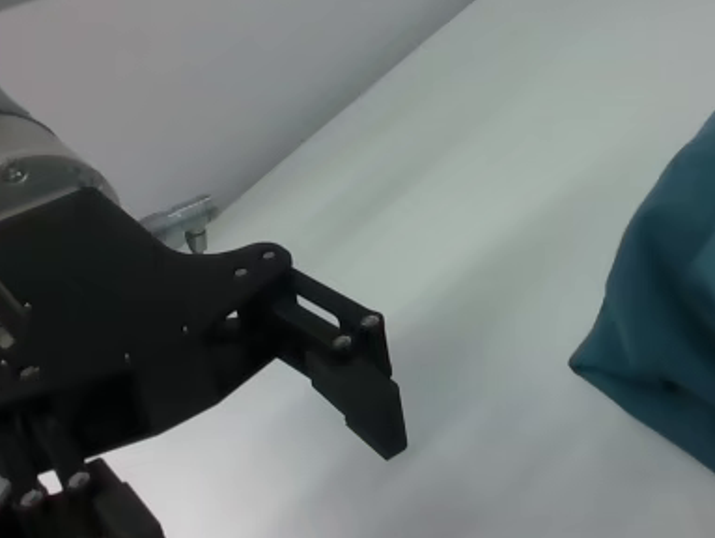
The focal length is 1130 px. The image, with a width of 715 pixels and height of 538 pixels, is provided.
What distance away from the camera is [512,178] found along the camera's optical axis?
0.548 m

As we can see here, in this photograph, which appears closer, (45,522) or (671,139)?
(45,522)

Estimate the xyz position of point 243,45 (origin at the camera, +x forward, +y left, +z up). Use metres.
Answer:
(0.801, 0.080, 0.157)

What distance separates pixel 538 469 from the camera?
1.205ft

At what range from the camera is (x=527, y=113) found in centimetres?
59.7

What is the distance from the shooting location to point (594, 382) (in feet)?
1.241

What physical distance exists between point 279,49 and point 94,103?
0.133m

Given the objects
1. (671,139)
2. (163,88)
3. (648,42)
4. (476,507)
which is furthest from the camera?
(163,88)

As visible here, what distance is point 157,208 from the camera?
2.691 feet

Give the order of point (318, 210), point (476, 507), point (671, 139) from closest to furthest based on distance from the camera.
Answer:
point (476, 507)
point (671, 139)
point (318, 210)

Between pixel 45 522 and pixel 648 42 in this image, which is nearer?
pixel 45 522

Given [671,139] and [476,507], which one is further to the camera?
[671,139]

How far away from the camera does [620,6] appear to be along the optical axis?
0.626 meters

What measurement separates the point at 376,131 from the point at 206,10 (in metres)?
0.153

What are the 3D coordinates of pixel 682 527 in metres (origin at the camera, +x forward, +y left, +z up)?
(0.311, -0.090, -0.071)

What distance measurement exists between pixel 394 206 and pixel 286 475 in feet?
0.642

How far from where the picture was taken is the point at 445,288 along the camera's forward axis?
50.7 cm

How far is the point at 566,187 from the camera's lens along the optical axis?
0.506 m

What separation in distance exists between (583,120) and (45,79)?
38.8cm

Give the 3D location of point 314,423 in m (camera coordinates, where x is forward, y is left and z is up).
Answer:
(0.488, 0.018, -0.066)

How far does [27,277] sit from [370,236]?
30.9 centimetres

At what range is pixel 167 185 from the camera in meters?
0.818

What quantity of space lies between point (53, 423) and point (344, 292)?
30.2 cm
